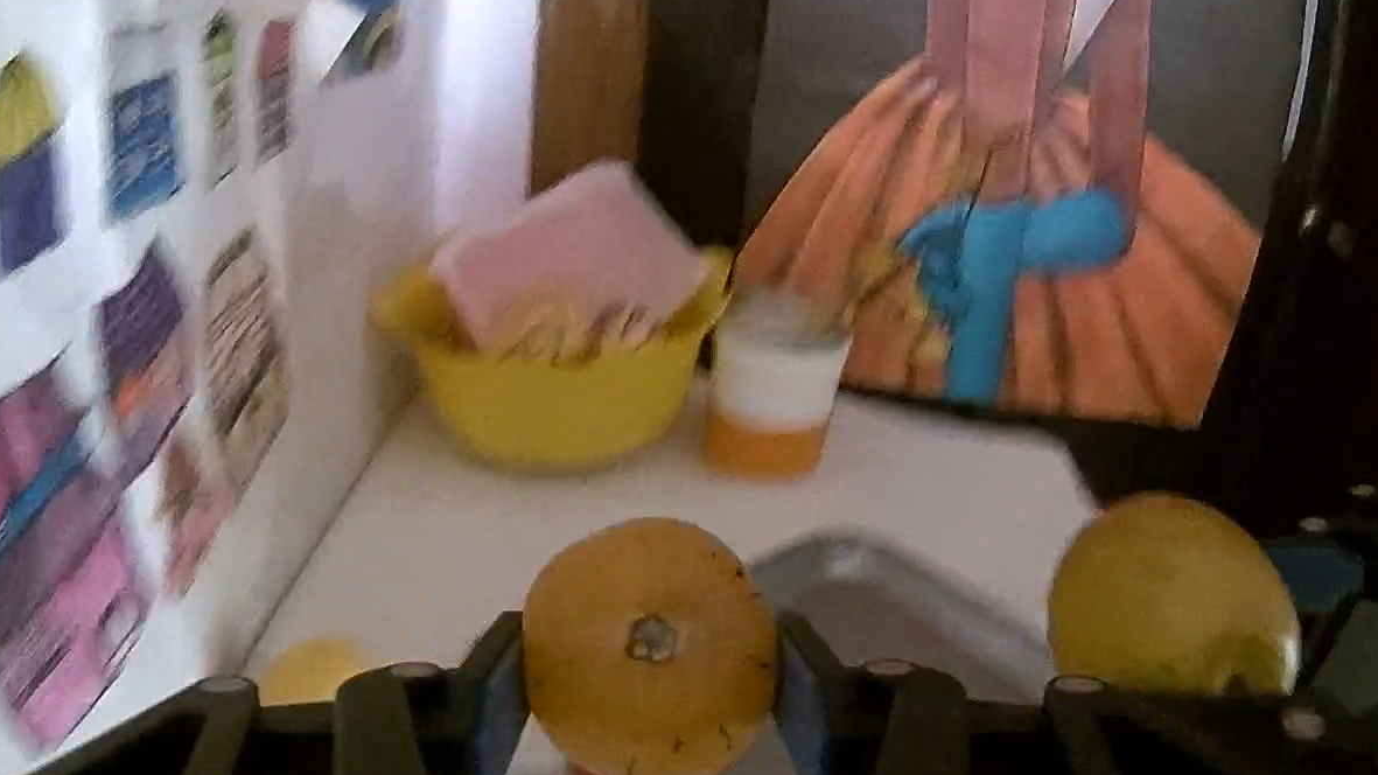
The yellow bowl @ x=529, y=416 stays where it is. Does the orange-white cup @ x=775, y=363 need to be moved left or right to reach it?
Left.

From what you can see, is the orange-white cup too wide to fit between fingers opened to 50 millimeters? True or false?
True.

